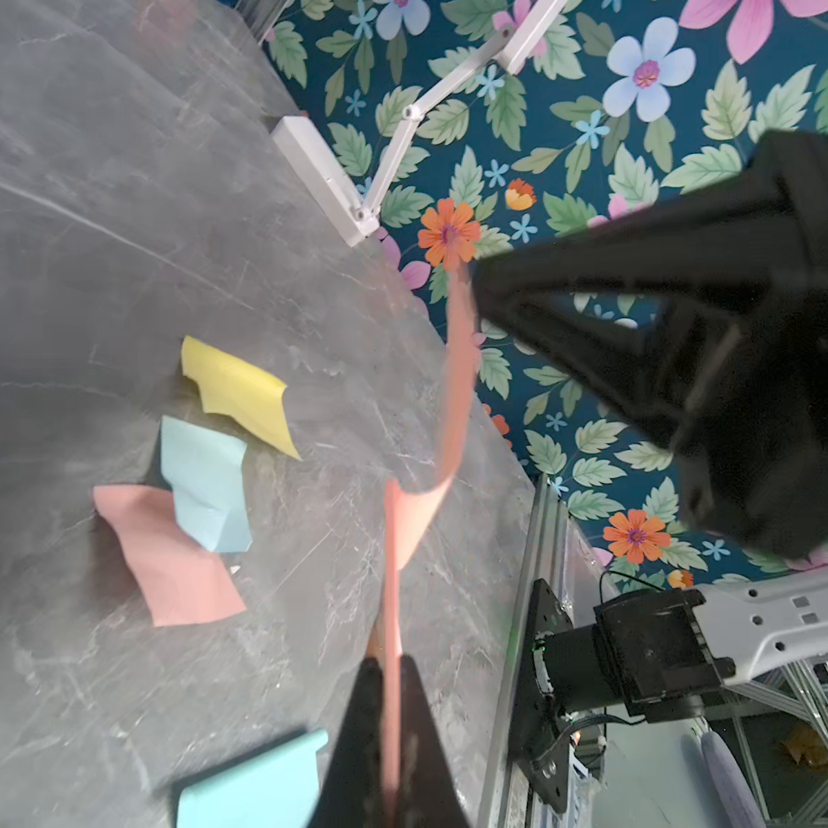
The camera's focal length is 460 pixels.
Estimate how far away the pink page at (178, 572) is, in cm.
21.6
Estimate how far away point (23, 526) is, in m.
0.189
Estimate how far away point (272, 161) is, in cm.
49.2
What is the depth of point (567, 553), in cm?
64.0
